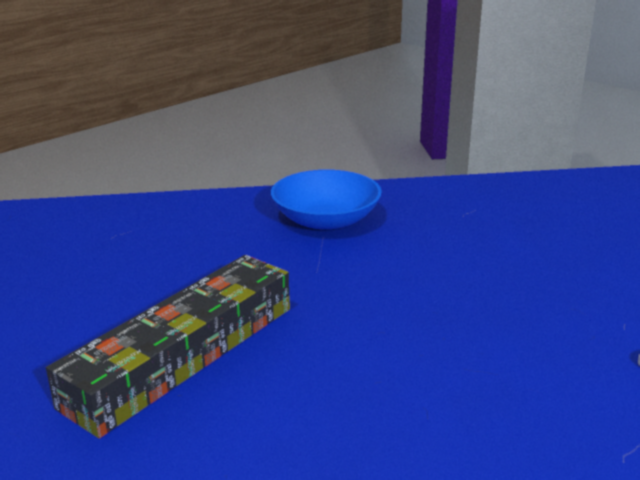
Prompt: How much is the distance from the bowl near (x=326, y=197) to the box near (x=166, y=344) (inches)? Roughly is fine. Digits only.
Response: 12

Prompt: Could you estimate how far the box near (x=166, y=344) is from the camera (inches)? Roughly is fine. Digits only.
Response: 20

Prompt: is point (x=320, y=165) further away than 190 inches from cam
True or false?
Response: False.

Prompt: camera to point (x=375, y=98) distance pls
Report lengths in inches. Roughly is fine. Digits only.
Response: 151

Prompt: Nearer to camera: the bowl near (x=326, y=197), or point (x=301, y=27)?
Response: bowl near (x=326, y=197)

